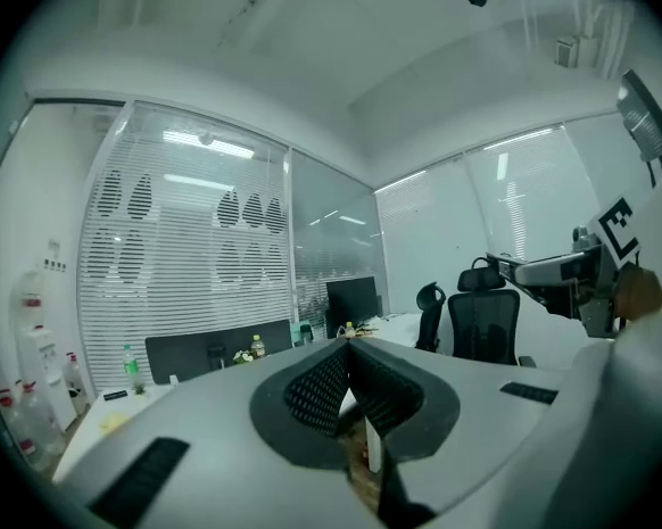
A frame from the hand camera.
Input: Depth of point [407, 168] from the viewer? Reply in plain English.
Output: The estimated depth of point [407, 168] from the camera is 1.70 metres.
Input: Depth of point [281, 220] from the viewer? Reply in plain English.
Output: The estimated depth of point [281, 220] from the camera is 1.19 metres.
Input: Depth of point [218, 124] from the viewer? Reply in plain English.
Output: The estimated depth of point [218, 124] from the camera is 0.87 metres.
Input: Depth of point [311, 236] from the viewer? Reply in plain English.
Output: The estimated depth of point [311, 236] from the camera is 1.33 metres.
